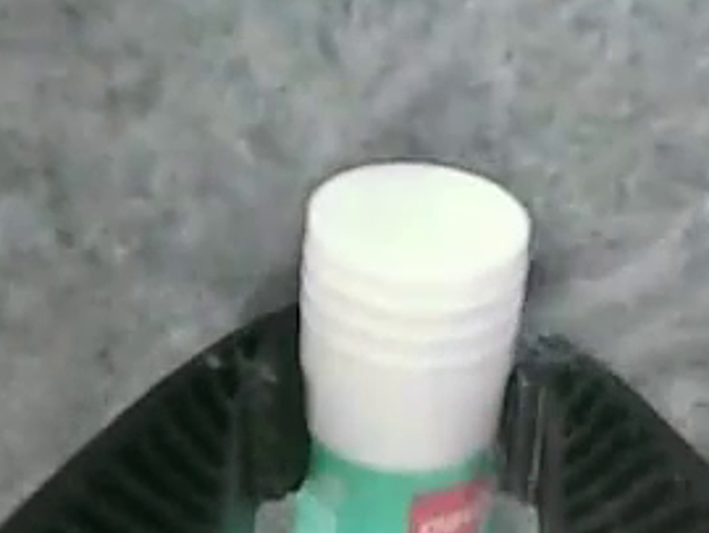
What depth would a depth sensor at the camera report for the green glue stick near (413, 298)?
about 10.9 cm

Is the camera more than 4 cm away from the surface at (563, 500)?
yes

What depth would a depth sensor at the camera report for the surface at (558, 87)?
about 10.5 cm

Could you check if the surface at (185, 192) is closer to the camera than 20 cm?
yes

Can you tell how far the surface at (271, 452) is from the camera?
about 11.9 cm

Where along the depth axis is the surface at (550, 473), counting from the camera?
about 11.0 cm

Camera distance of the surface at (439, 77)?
about 10.6 cm

